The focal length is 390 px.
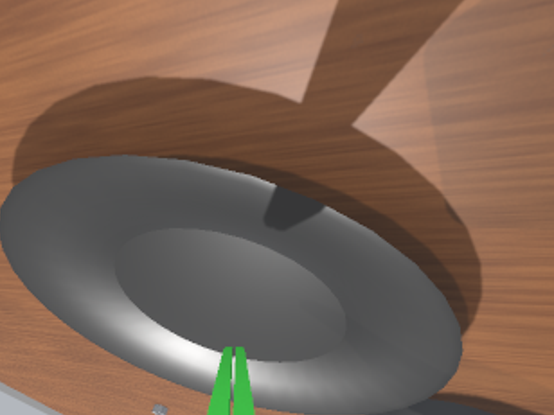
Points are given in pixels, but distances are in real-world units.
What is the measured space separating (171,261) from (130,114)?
2.42 inches

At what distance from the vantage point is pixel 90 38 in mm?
95

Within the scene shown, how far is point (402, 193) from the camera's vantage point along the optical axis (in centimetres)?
10.7

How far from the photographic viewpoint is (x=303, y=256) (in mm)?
121

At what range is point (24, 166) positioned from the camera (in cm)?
13.3

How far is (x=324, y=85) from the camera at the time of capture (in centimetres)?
9.1

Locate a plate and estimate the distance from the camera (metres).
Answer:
(231, 281), 0.148 metres

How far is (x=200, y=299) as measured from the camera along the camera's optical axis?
0.539 feet

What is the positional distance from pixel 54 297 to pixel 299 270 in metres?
0.12

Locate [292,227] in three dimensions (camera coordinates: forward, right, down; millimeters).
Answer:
(106, 4, 6)

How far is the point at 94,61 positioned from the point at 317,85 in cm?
5.5

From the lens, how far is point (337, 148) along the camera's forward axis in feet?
0.33

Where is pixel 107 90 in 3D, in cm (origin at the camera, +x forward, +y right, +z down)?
(10.4, -4.5, -3.0)

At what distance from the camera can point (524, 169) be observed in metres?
0.10

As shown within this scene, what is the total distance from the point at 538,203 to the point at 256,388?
0.553 feet
